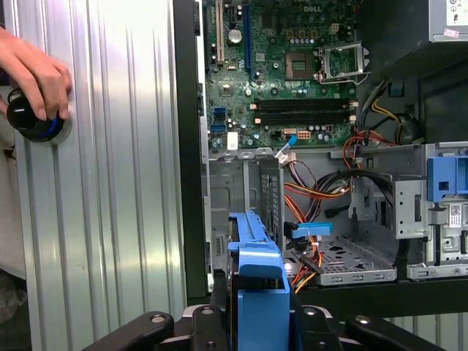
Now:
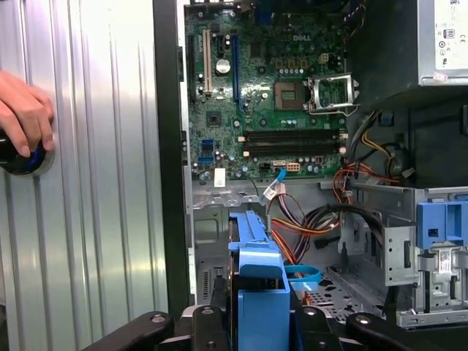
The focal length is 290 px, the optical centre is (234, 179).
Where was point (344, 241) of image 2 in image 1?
[354, 206]
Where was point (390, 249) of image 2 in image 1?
[401, 203]
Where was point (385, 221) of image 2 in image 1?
[395, 180]
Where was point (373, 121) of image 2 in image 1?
[383, 90]
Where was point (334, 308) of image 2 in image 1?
[345, 266]
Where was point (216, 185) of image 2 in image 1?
[229, 148]
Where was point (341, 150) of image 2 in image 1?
[351, 118]
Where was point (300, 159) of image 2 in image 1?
[311, 127]
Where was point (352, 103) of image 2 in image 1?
[362, 71]
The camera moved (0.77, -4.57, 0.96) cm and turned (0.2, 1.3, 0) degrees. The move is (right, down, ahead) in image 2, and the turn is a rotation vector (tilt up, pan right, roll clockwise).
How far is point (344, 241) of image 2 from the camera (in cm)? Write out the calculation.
Same point in image 1: (354, 206)
Lens distortion: small
Corrected for the turn = (354, 206) rotated by (-0.2, -1.3, 0) degrees = (346, 207)
Parallax in y = 207 - 241 = -34 px
Pixels from centre = 207 - 179 = 28 px
Depth = (focal length · move down - pixels from centre · move ahead) / parallax = (290 · (-4.57) - 28 · 0.96) / (-34) = (-1325.3 - 26.88) / (-34) = -1352.18 / (-34) = 39.8 cm
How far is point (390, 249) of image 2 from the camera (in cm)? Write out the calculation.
Same point in image 1: (401, 203)
Lens distortion: small
Corrected for the turn = (401, 203) rotated by (-0.2, -1.3, 0) degrees = (392, 204)
Parallax in y = 204 - 249 = -45 px
Pixels from centre = 204 - 179 = 25 px
Depth = (focal length · move down - pixels from centre · move ahead) / parallax = (290 · (-4.57) - 25 · 0.96) / (-45) = (-1325.3 - 24) / (-45) = -1349.3 / (-45) = 30.0 cm
